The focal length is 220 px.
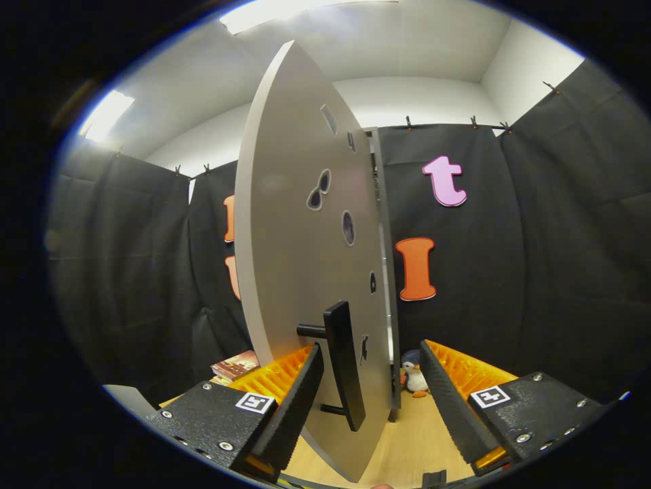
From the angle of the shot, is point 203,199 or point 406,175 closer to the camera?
point 406,175

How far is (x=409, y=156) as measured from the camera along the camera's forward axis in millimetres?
888

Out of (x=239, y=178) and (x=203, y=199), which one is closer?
(x=239, y=178)

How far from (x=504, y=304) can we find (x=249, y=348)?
4.482ft

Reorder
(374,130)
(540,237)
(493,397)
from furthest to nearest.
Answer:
(540,237)
(374,130)
(493,397)

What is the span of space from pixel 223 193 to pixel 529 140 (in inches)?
65.48

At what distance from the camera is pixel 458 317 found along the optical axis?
0.78 metres

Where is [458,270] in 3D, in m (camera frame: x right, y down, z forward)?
(0.544, 0.123, 0.797)

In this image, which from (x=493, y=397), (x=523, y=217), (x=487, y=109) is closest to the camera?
(x=493, y=397)

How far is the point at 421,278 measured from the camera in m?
0.83

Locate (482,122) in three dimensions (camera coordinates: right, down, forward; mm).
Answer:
(791, -787, 798)

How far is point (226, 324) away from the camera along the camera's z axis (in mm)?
1124

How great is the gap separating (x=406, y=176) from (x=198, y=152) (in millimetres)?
1675

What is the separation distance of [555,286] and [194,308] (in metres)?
1.80

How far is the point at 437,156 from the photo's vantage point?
2.802ft

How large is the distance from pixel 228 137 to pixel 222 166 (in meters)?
0.42

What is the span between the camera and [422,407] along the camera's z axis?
473mm

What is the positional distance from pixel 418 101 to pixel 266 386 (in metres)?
1.84

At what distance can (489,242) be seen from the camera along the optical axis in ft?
2.48

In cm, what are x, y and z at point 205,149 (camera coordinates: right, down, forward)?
(-103.8, -88.1, 148.0)

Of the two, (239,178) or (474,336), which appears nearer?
(239,178)

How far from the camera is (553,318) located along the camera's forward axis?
50.1 cm

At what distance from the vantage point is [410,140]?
894 millimetres
